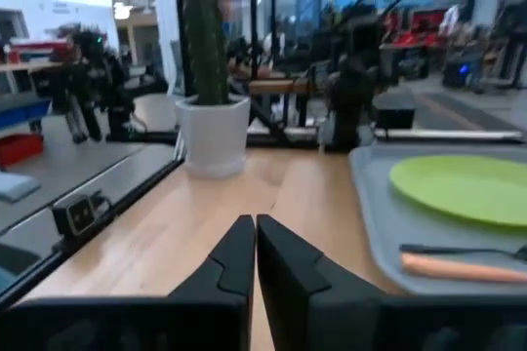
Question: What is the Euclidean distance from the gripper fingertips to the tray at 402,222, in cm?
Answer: approximately 38.0 centimetres

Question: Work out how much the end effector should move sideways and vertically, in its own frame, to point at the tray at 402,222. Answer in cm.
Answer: 21.8 centimetres right / 14.8 centimetres down

